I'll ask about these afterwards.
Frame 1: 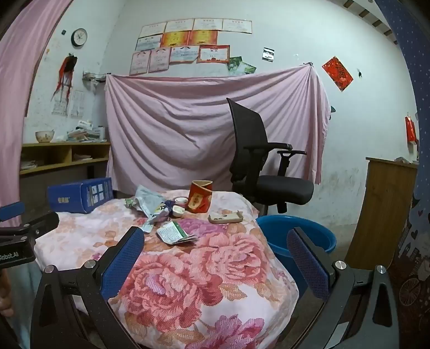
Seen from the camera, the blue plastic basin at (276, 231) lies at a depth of 0.54 m.
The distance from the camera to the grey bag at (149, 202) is 0.39 m.
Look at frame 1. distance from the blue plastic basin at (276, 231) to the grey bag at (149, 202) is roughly 0.43 m
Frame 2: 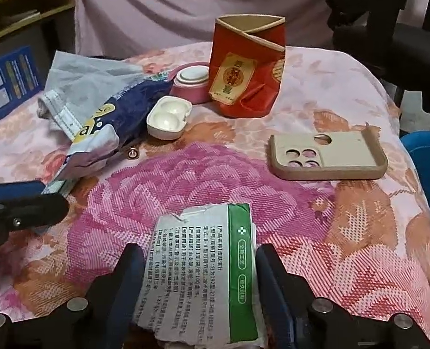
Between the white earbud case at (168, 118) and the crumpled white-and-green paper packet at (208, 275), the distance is 0.13 m.
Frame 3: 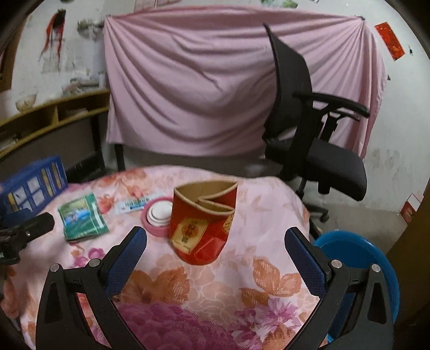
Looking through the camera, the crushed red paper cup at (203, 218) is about 0.15 m away.
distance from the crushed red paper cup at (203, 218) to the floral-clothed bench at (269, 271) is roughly 0.09 m
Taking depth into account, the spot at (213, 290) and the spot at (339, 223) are 1.20 m apart.
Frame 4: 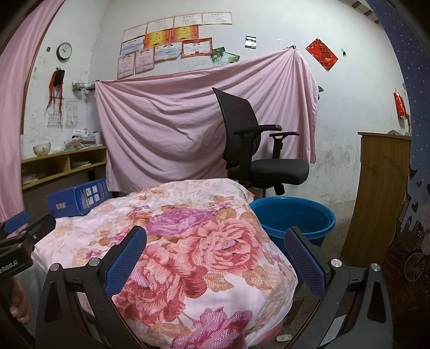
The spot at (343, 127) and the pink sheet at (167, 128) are 1.68 m apart.
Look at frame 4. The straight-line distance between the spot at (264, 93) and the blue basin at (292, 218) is 1.05 m.
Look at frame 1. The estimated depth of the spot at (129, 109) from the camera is 1.22 m.
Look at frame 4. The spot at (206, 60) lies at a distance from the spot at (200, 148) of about 0.78 m.
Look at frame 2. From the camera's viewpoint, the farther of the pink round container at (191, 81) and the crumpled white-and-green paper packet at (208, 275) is the pink round container.
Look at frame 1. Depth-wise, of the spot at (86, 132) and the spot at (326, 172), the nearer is the spot at (86, 132).
